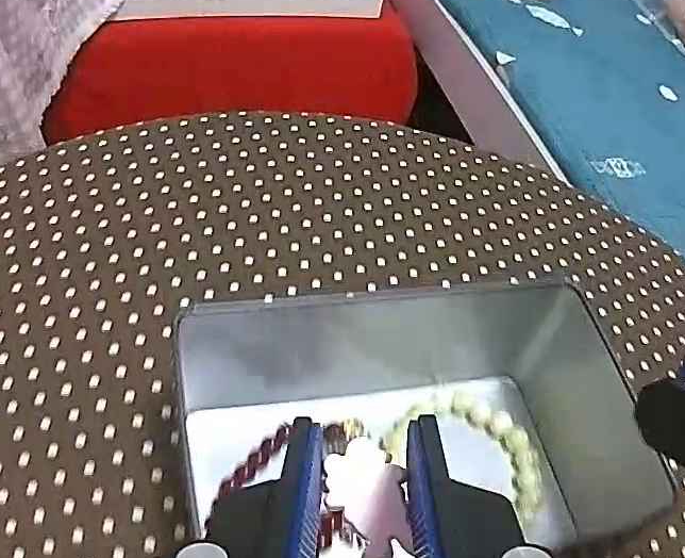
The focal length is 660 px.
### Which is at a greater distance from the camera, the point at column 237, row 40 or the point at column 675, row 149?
point at column 237, row 40

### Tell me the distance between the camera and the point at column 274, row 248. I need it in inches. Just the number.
12.4

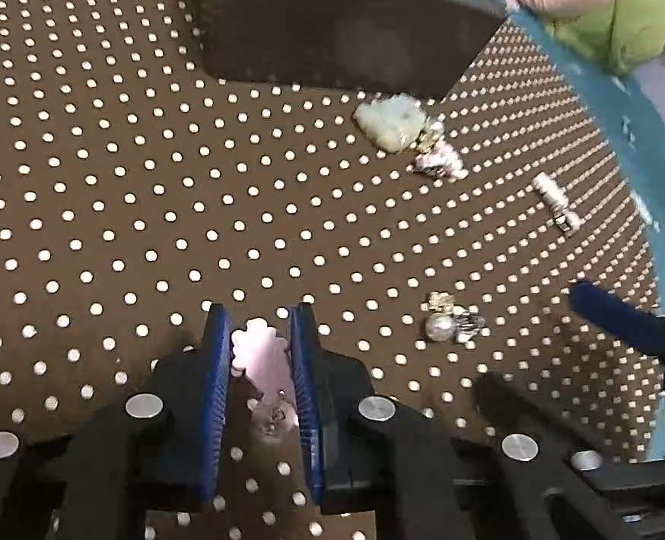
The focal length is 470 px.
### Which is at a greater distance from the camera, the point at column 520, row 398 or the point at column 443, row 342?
point at column 443, row 342

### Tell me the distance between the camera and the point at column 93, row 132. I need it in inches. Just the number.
6.3

